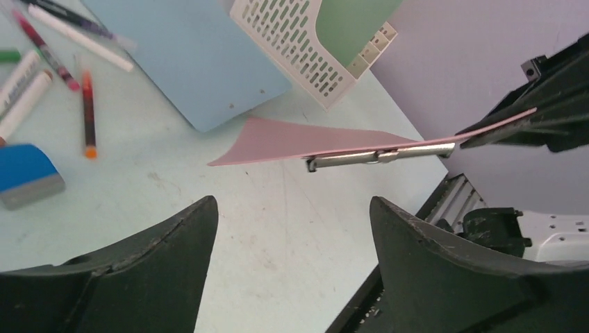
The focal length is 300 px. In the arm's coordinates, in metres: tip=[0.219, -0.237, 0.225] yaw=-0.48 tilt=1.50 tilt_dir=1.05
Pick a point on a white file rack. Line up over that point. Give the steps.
White file rack: pixel (298, 42)
Where the gripper would land: (187, 289)
Gap right in the picture ~ 0.090 m
Gap up in the picture ~ 0.405 m
Picture right, in the arm's axes = (cos(yaw), sin(yaw)) = (cos(-0.48), sin(-0.48)) = (0.887, -0.462)
Picture up, in the arm's axes = (-sin(yaw), cos(yaw)) = (0.462, 0.887)
Move = gap right * picture right + gap up * picture up = 0.090 * (0.887, -0.462) + 0.405 * (0.462, 0.887) = (0.267, 0.318) m
Goal = tip + move = (0.219, -0.237) + (0.267, 0.318) = (0.486, 0.081) m
Distance to move = sqrt(0.267**2 + 0.318**2) = 0.415 m
Lined up before moving (within 0.02 m)? 0.415 >= 0.02, so no
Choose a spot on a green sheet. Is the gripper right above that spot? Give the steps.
Green sheet: pixel (351, 21)
Where the gripper would land: (187, 289)
Gap right in the picture ~ 0.136 m
Gap up in the picture ~ 0.384 m
Picture right, in the arm's axes = (cos(yaw), sin(yaw)) = (cos(-0.48), sin(-0.48)) = (0.887, -0.462)
Picture up, in the arm's axes = (-sin(yaw), cos(yaw)) = (0.462, 0.887)
Move = gap right * picture right + gap up * picture up = 0.136 * (0.887, -0.462) + 0.384 * (0.462, 0.887) = (0.298, 0.278) m
Goal = tip + move = (0.219, -0.237) + (0.298, 0.278) = (0.517, 0.041) m
Distance to move = sqrt(0.298**2 + 0.278**2) = 0.408 m
Lined up (within 0.02 m)? 0.408 >= 0.02, so no
